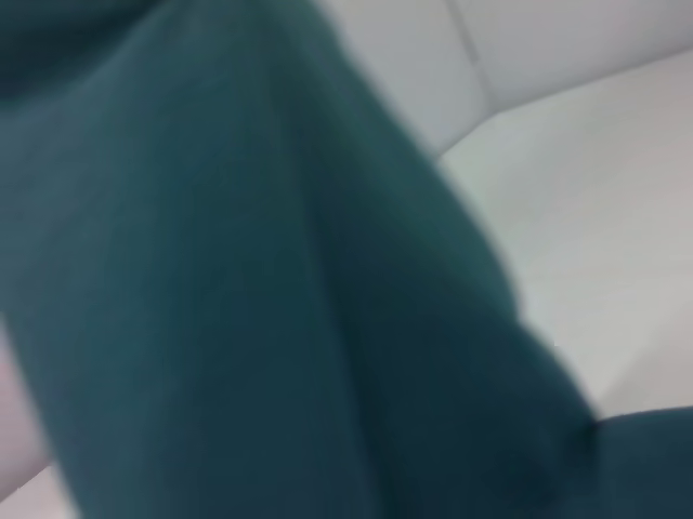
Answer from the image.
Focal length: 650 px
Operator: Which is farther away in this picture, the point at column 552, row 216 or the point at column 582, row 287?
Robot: the point at column 552, row 216
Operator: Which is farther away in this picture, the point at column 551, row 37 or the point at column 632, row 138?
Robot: the point at column 551, row 37
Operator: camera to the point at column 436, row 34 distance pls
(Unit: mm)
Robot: 1025mm
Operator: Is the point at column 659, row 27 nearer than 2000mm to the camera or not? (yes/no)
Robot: yes
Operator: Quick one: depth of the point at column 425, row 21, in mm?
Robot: 1010mm
